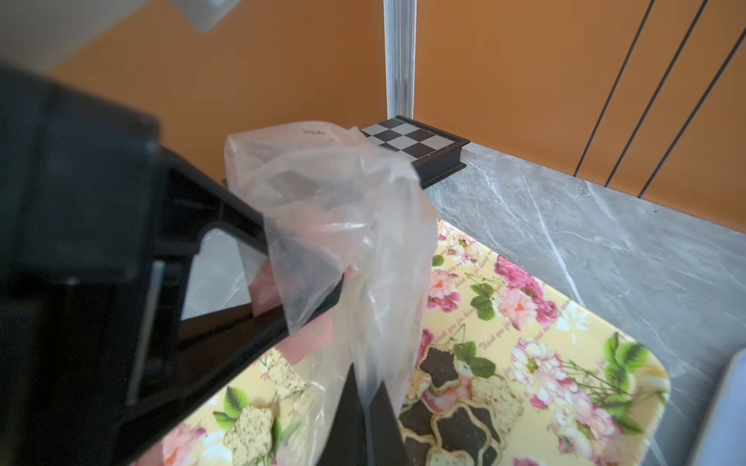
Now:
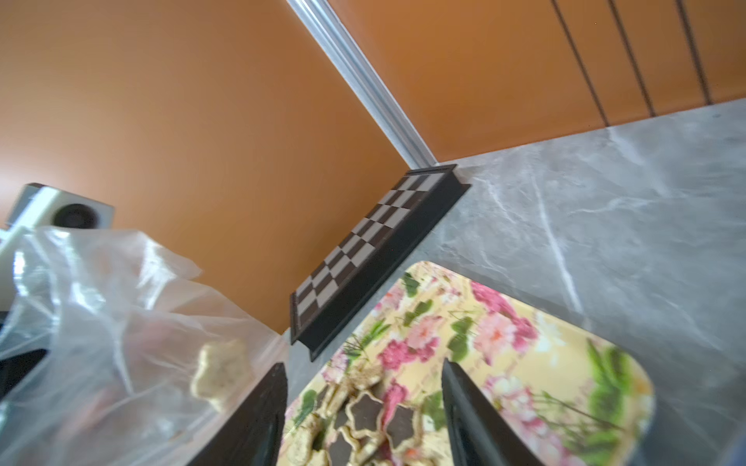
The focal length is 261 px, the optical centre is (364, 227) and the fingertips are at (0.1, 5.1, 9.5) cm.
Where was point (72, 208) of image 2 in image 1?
out of view
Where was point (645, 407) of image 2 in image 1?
[663, 385]
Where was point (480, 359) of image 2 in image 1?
[508, 323]
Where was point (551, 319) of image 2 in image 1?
[583, 310]
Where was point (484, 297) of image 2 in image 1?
[509, 273]
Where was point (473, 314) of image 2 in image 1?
[493, 283]
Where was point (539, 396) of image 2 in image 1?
[567, 363]
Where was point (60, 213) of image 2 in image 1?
out of view
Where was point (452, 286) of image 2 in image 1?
[466, 251]
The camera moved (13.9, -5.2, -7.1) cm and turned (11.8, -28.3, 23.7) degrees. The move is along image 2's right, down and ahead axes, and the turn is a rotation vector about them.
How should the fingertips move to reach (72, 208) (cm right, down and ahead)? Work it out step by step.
In image 1: out of view, so can't triangulate
Depth by eye ≈ 16.6 cm
Right of the camera = (x − centre x) × depth / focal length = (72 − 364) × 16.6 / 261 = -18.6 cm
Down from the camera = (y − centre y) × depth / focal length = (208 − 227) × 16.6 / 261 = -1.2 cm
From the fingertips = (right, down, depth) − fingertips = (-18.6, -1.2, 16.6) − (0.1, 5.1, 9.5) = (-18.7, -6.3, 7.1) cm
Between the fingers? no
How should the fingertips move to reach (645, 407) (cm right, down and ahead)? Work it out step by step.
In image 1: (663, 385)
Lens distortion: small
Without the rotation = (663, 385) rotated by (-11.8, 28.3, -23.7) degrees = (2368, 402)
Parallax in x = 2368 − 645 = 1723 px
Pixels from centre = 2368 − 364 = 2004 px
Depth = (focal length × move right − pixels from centre × move ahead) / parallax = (261 × 13.9 − 2004 × (-7.1)) / 1723 = (3627.9 − (-14228.4)) / 1723 = 17856.3 / 1723 = 10.4 cm
Right of the camera ≈ 11.2 cm
Down from the camera ≈ 6.7 cm
From the fingertips = (right, down, depth) − fingertips = (11.2, 6.7, 10.4) − (0.1, 5.1, 9.5) = (11.1, 1.6, 0.9) cm
Between the fingers? no
